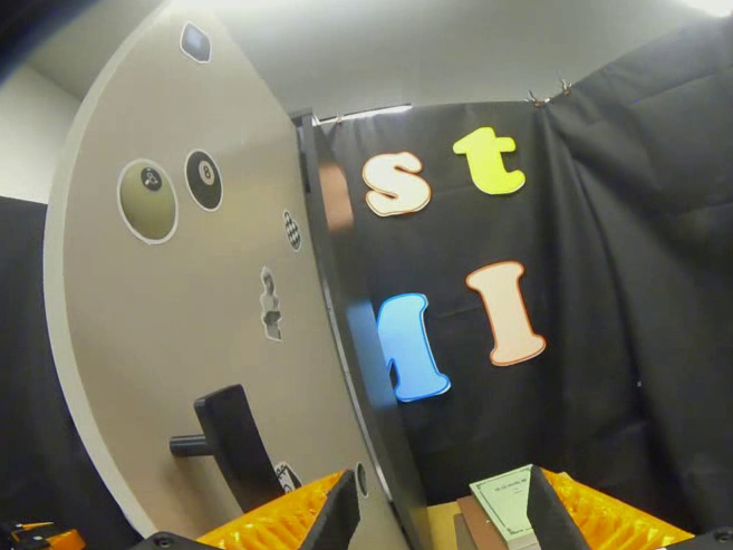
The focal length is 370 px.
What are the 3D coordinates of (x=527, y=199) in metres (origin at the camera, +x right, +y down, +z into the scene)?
(0.435, -0.256, 0.912)

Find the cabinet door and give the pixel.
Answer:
(193, 365)

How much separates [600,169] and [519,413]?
0.778 metres

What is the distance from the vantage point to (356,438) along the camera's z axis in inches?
13.90

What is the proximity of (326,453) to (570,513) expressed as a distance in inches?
9.09

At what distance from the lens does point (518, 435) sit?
0.757 meters

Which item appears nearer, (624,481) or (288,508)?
(288,508)

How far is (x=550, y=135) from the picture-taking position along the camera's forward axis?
36.29 inches

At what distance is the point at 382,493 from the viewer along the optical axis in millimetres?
357

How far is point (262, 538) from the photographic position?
0.078 meters

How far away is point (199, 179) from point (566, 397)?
92.7 centimetres

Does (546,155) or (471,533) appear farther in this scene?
(546,155)

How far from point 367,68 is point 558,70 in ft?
2.202

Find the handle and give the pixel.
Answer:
(232, 454)

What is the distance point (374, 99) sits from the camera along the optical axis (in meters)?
1.052

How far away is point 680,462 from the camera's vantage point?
47.9cm

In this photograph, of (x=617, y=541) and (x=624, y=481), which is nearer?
(x=617, y=541)

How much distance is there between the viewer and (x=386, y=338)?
0.823 metres

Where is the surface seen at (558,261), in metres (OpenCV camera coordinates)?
(0.491, -0.053, 0.833)
